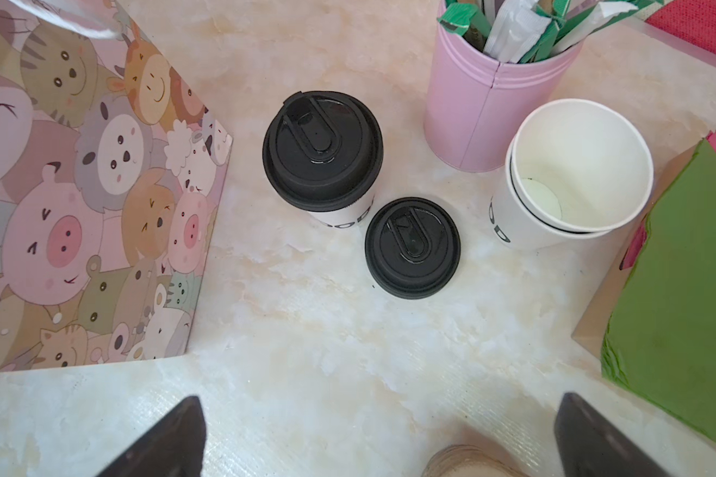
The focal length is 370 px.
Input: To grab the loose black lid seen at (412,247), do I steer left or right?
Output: right
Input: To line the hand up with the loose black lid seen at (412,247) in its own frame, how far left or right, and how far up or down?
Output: 3.4 centimeters right / 9.2 centimeters down
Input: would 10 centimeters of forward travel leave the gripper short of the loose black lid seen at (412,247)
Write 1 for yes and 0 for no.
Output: 1
